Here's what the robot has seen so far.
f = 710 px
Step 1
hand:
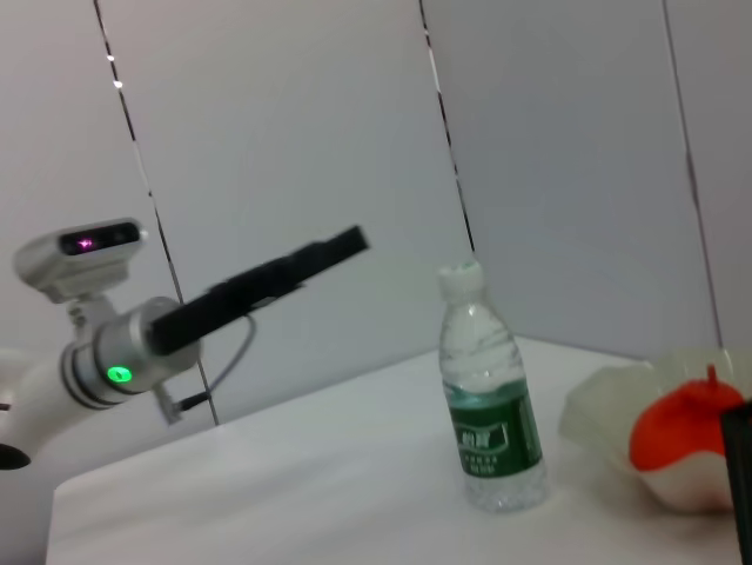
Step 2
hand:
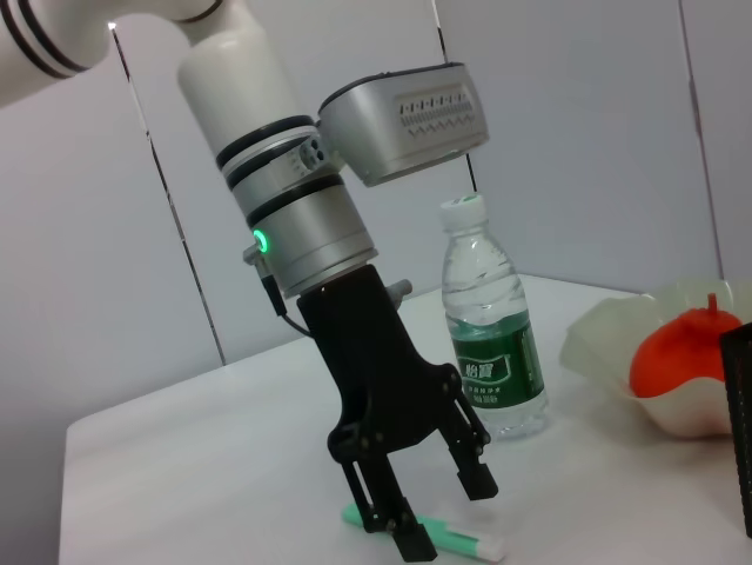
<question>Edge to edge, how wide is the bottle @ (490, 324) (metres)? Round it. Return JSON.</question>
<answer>{"estimate_m": 0.06}</answer>
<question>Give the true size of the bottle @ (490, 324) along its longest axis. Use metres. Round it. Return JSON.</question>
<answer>{"estimate_m": 0.18}</answer>
